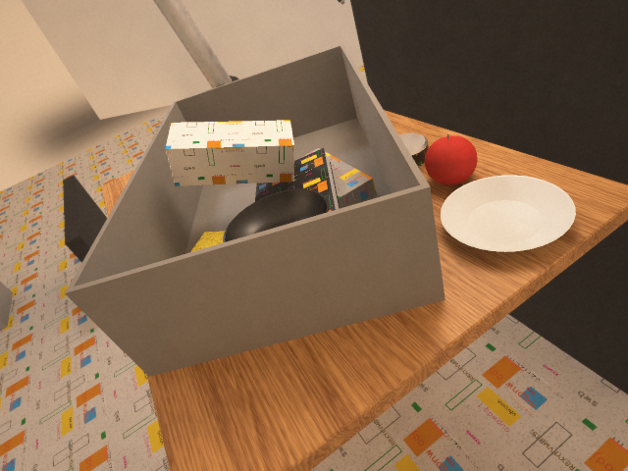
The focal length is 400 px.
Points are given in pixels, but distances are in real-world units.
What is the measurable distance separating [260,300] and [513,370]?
1112 millimetres

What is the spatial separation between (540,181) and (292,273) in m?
0.39

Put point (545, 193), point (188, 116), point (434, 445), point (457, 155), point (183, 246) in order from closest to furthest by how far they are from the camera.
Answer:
point (545, 193) → point (457, 155) → point (183, 246) → point (188, 116) → point (434, 445)

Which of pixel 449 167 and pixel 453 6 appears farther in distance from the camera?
pixel 453 6

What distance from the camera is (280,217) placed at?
1.977 feet

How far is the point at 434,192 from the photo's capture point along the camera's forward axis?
25.78 inches

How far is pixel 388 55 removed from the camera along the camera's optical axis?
122.4 centimetres

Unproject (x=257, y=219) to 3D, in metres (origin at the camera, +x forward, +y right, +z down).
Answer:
(0.603, -0.085, -0.025)

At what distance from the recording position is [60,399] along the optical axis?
172.3 centimetres

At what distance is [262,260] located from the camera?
425mm

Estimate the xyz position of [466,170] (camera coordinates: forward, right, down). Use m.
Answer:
(0.614, 0.235, -0.101)

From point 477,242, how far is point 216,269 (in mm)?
336

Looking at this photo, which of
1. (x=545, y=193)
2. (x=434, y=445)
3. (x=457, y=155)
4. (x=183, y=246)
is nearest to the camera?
(x=545, y=193)

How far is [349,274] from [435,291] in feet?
0.37

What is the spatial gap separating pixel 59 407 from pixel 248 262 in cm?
176.5

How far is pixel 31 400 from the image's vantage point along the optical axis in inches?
69.58

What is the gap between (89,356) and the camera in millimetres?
1876

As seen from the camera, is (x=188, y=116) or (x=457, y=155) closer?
(x=457, y=155)

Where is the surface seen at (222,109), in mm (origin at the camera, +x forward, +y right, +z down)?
(915, -211, -290)

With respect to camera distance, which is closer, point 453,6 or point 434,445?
point 453,6

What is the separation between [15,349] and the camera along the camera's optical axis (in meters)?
2.08

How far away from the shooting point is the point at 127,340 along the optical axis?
486 millimetres

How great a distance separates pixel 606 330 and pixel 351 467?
2.641ft
